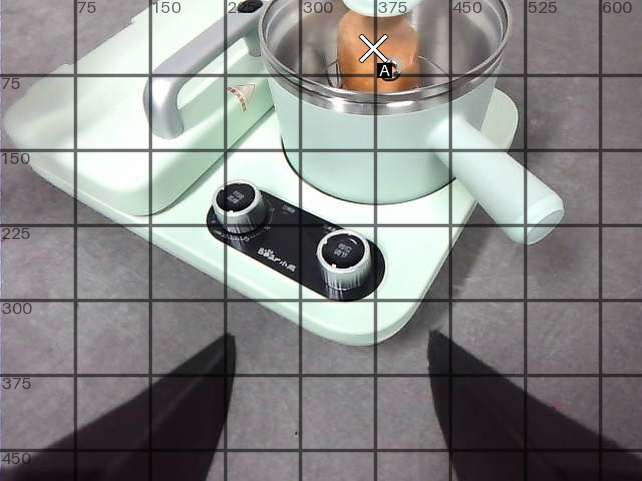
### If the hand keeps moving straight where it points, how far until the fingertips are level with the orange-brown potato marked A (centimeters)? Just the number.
21

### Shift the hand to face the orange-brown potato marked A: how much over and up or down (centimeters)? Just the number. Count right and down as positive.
(3, -8)

